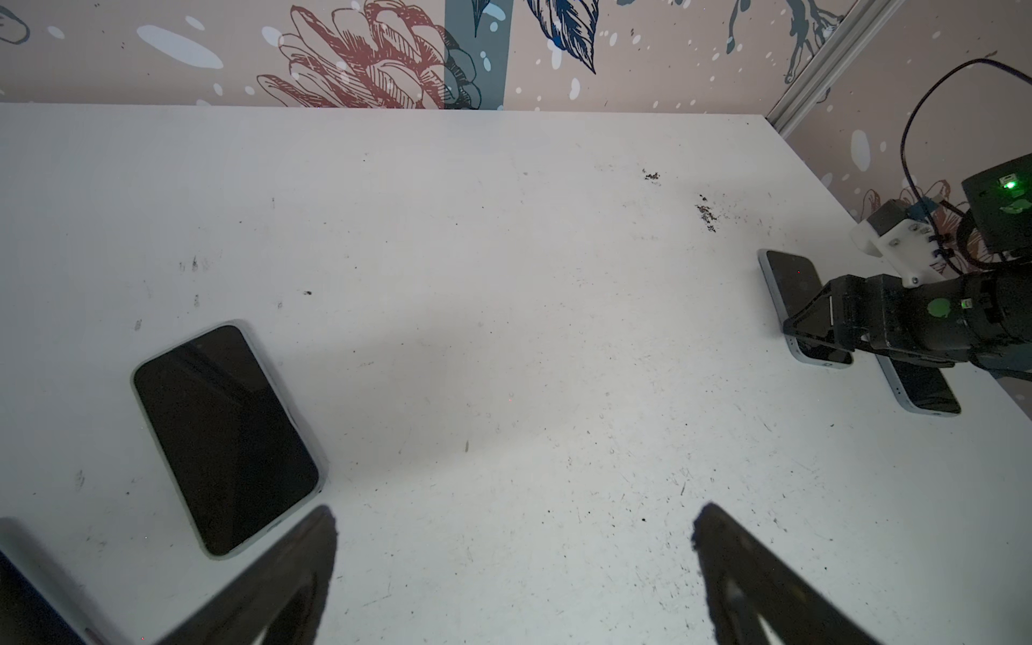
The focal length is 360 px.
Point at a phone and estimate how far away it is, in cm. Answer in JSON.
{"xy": [238, 458], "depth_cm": 24.9}
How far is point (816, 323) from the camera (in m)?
0.39
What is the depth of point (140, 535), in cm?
22.8
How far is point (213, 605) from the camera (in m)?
0.06
